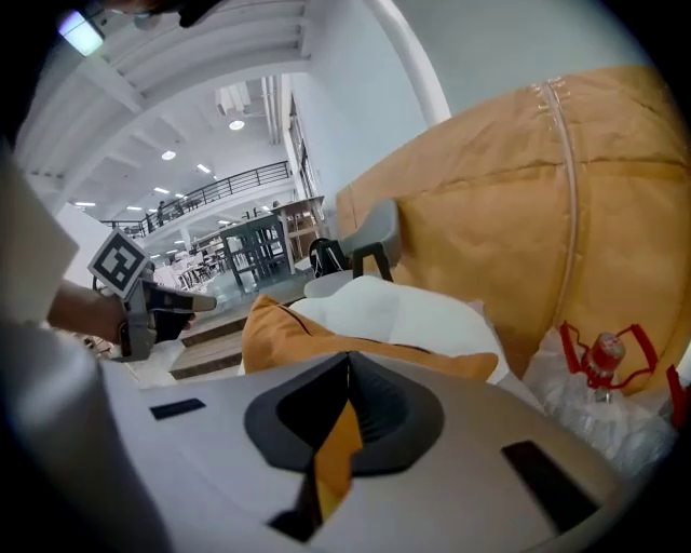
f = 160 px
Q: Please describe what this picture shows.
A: A wide-angle view from a gripper shows an orange cushion and a white one in front of a large orange-brown padded surface, with a grey chair, a bag with red handles and a bright multi-level hall with tables and a railed balcony in the background.
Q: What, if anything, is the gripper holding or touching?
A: Nothing that can be clearly seen
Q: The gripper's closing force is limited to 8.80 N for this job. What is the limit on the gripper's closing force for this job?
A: The gripper's closing force is limited to 8.80 N.
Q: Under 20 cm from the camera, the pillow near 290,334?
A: nope
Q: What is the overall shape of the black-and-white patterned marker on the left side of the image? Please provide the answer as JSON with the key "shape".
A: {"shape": "square"}
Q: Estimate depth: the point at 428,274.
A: ~71.1 cm
